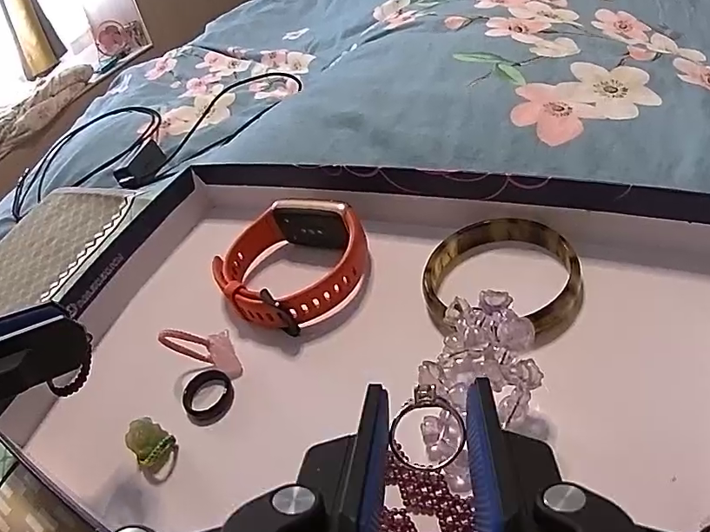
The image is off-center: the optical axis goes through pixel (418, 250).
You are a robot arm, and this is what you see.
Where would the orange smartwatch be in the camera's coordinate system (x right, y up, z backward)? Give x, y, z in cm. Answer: (-6.2, 2.2, -24.5)
